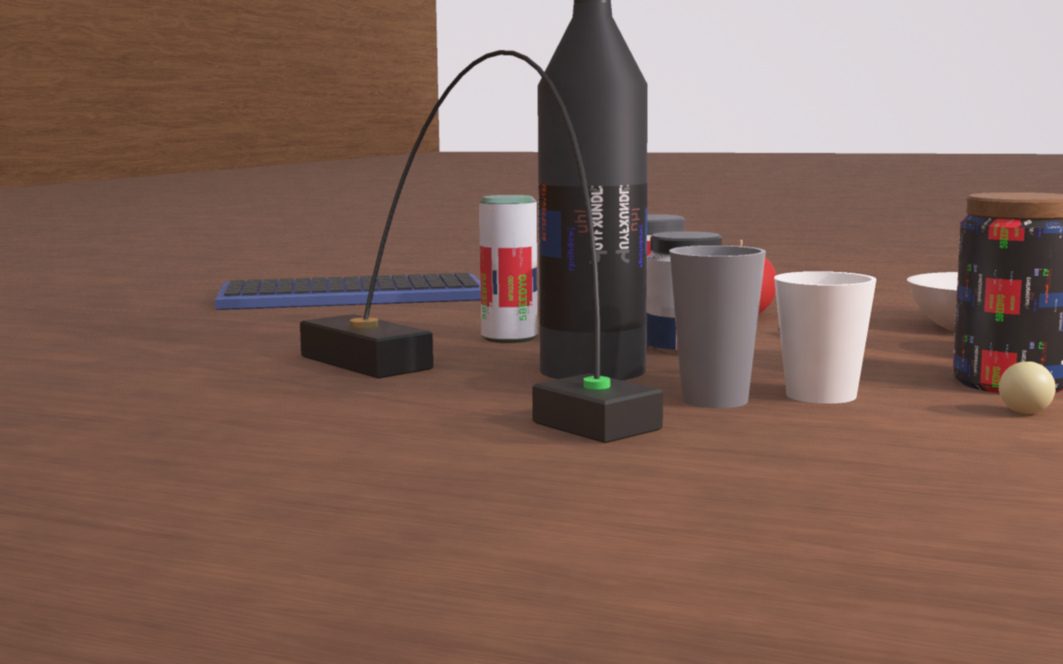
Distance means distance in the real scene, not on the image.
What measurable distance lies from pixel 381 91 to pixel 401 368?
4.69 metres

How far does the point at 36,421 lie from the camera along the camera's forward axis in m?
0.89

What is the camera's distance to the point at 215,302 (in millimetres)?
1365

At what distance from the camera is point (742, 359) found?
2.954ft

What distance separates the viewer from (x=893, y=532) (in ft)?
2.10

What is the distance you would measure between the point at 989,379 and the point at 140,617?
2.144 feet

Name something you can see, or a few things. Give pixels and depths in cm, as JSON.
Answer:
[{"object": "ball", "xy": [1026, 388], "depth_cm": 86.0}, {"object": "jar", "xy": [1009, 287], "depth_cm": 92.0}]

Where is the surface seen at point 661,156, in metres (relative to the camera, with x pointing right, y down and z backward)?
(0.546, -0.738, -5.255)

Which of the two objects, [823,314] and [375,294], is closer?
[823,314]

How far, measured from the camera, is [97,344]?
1.17m

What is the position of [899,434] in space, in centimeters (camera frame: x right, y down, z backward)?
(24.4, 6.8, -82.8)

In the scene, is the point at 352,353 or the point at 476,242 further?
the point at 476,242

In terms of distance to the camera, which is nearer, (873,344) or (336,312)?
(873,344)

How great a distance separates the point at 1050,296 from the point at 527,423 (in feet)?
1.30

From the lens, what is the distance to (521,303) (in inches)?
45.35

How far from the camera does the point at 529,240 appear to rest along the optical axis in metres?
1.15

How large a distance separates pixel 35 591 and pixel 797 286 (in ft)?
1.81

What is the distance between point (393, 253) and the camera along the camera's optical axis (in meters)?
1.88
